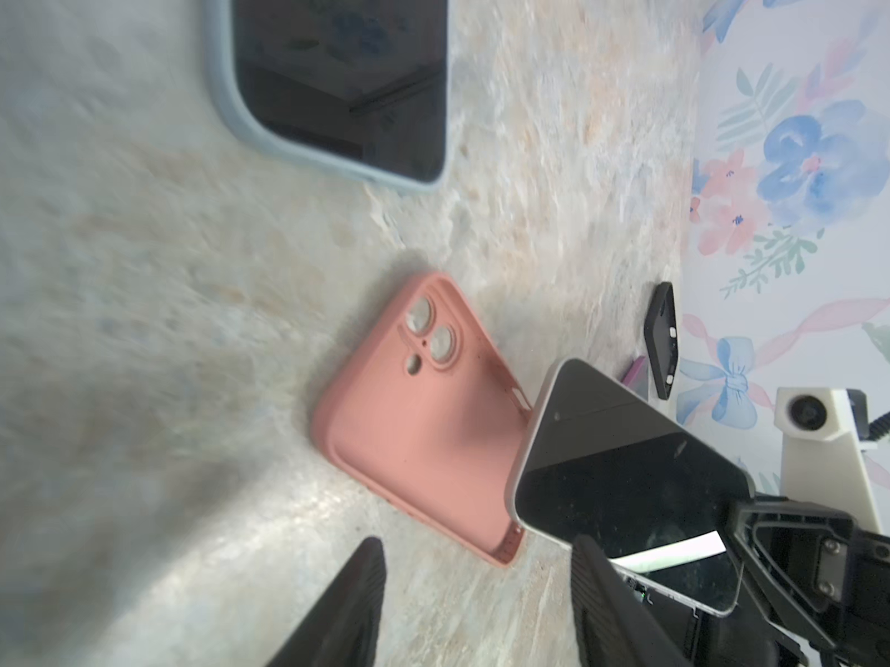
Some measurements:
Question: Want the black phone at <618, 478> closer to the image centre? Push it from which side, left or right?
Answer: Right.

Question: If something struck the black phone at <618, 478> on its right as seen in the photo, would the black phone at <618, 478> move toward the middle or the edge of the frame?
Answer: The middle.

